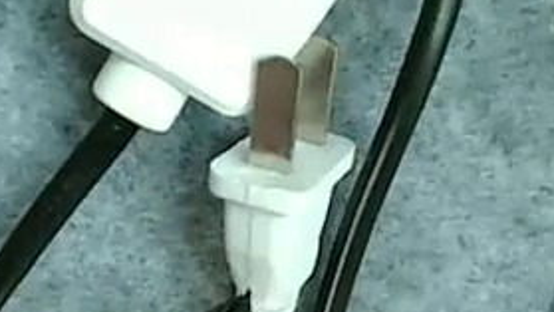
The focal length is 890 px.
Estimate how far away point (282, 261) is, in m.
0.121
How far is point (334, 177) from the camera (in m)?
0.122
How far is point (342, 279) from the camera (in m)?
0.139
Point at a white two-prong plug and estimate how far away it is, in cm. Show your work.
Location: (277, 177)
Edge pixels: (209, 182), (322, 223)
Span in pixels = √((322 − 209)² + (223 − 182)²) = 120 px
Actual span ≈ 1.6 cm
Depth = focal length × actual span ÷ span in pixels = 890 × 1.6 ÷ 120 = 11.9 cm
